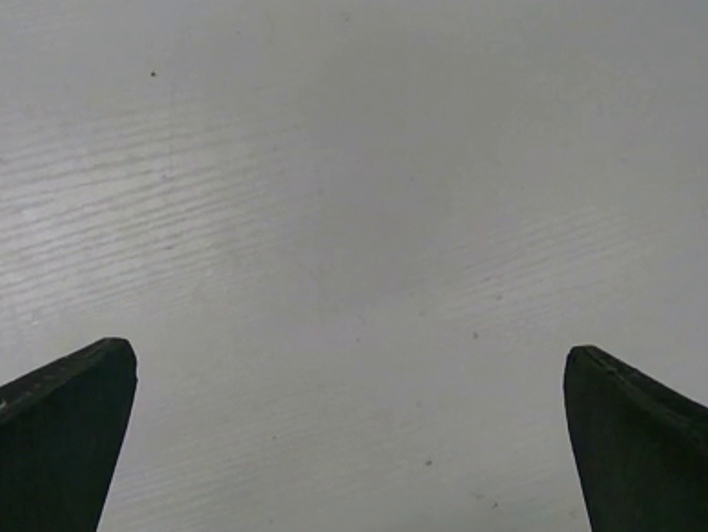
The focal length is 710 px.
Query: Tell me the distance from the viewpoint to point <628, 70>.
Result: ~34.0 centimetres
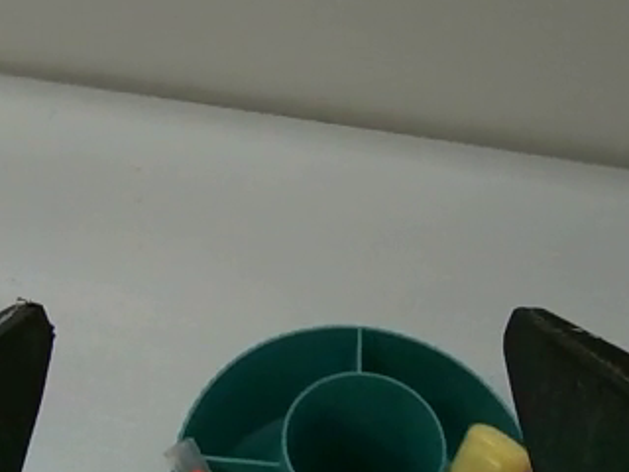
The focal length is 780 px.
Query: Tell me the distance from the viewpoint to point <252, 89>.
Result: ~62.0 centimetres
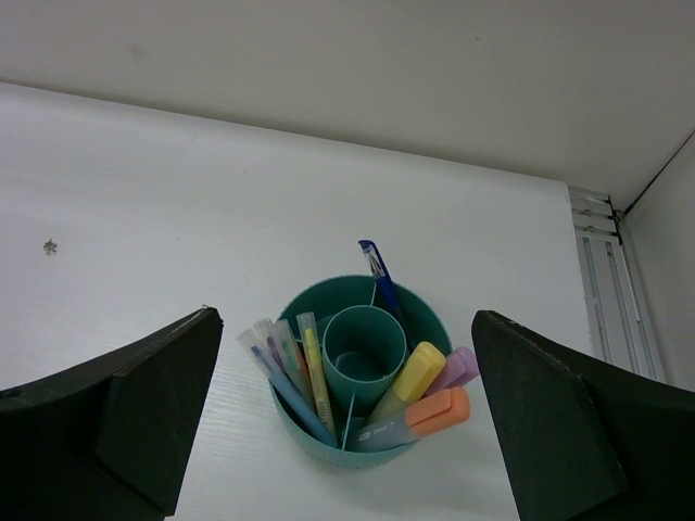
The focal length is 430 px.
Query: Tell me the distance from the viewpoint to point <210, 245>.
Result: ~49.7 centimetres
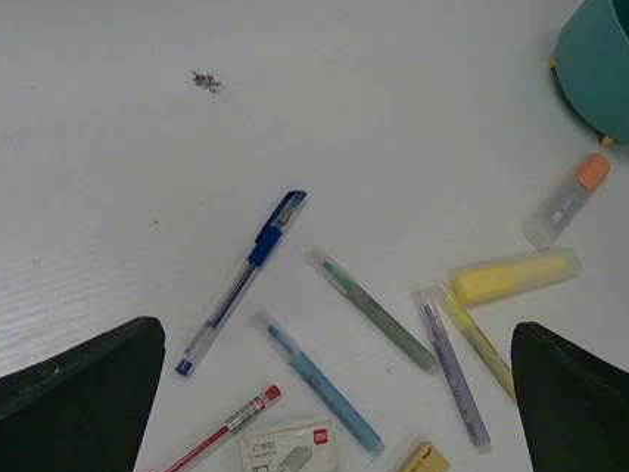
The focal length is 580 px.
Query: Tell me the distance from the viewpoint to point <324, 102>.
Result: ~45.2 centimetres
